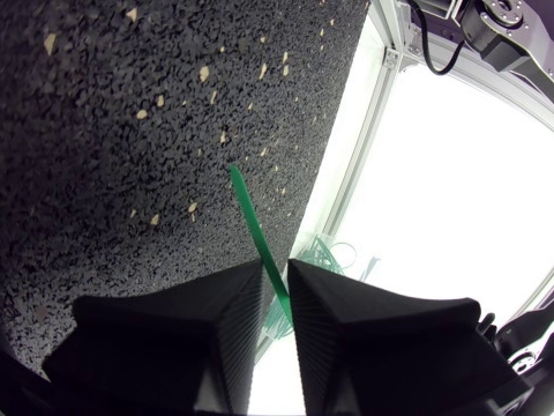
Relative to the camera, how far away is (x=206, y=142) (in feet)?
0.33

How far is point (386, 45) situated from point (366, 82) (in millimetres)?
131

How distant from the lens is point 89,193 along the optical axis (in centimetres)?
6.1

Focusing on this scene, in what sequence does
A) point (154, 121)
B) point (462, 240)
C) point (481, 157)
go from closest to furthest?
point (154, 121)
point (481, 157)
point (462, 240)

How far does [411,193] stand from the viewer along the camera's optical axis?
613mm

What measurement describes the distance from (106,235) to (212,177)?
0.184 feet

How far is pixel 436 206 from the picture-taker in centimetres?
58.9

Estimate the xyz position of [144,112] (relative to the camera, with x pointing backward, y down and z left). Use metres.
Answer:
(-0.067, -0.028, 0.040)

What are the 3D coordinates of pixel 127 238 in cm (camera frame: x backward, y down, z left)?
(-8.3, 1.2, 5.4)

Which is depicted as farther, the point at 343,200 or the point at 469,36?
the point at 343,200

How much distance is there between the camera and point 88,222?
2.54 inches

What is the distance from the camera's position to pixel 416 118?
21.15 inches

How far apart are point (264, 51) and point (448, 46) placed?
0.55 metres

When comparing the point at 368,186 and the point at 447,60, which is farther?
the point at 368,186

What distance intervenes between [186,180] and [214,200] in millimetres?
27

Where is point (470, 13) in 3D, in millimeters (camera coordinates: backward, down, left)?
(-141, -178, -181)

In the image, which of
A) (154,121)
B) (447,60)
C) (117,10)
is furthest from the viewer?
(447,60)

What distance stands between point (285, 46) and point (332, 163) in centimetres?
33.6

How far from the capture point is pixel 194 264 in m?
0.14

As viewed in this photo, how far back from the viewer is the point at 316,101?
0.19m

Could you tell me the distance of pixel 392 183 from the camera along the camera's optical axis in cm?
62.8

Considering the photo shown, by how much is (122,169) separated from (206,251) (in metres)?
0.08

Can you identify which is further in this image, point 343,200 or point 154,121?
point 343,200
